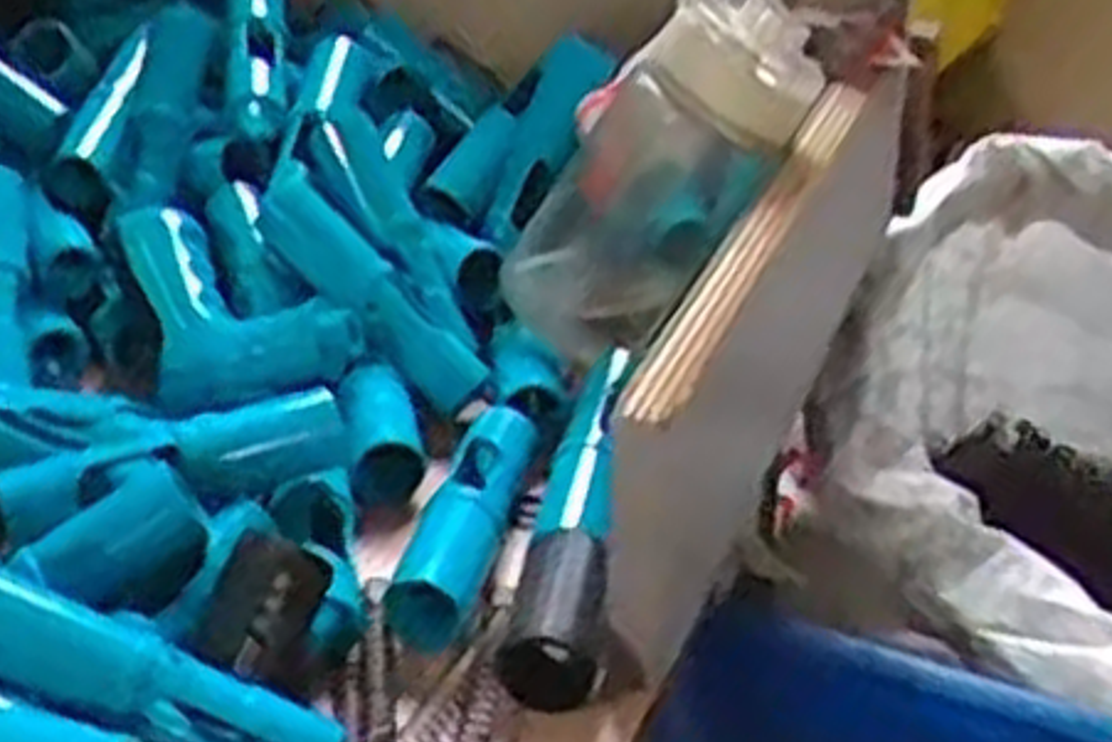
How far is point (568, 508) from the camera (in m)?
0.603
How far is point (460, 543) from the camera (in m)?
0.609
